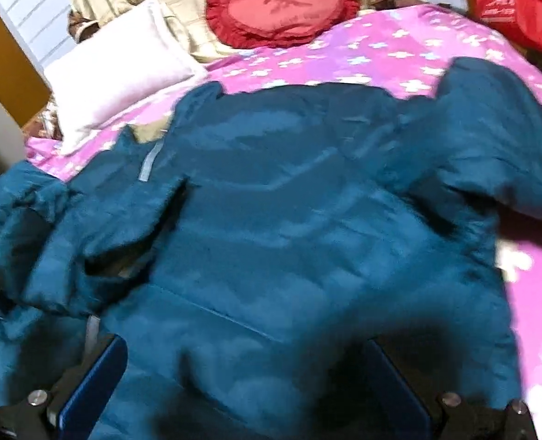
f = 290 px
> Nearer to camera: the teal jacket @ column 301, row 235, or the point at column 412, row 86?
the teal jacket @ column 301, row 235
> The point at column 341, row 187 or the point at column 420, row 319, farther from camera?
the point at column 341, row 187
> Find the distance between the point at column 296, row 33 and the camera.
about 673 millimetres
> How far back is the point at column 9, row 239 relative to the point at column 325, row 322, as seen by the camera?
about 65 millimetres
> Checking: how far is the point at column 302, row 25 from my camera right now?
about 663 millimetres
